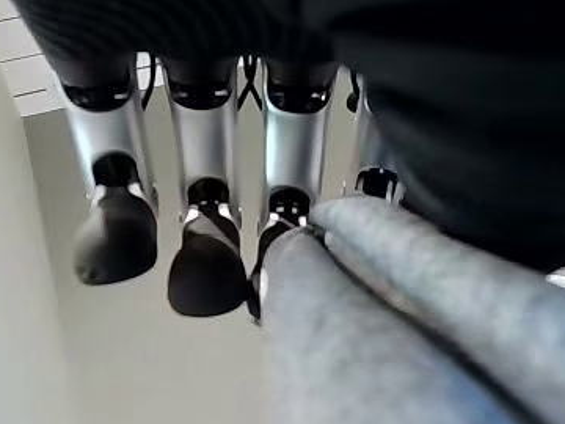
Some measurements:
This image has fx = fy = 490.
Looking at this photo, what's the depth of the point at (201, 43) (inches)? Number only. 3.6
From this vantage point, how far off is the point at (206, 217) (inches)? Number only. 5.8
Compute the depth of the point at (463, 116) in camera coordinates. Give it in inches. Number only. 2.7
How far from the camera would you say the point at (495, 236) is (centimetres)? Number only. 8.3
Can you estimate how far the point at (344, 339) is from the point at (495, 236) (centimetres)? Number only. 3.0
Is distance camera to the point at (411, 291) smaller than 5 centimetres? no
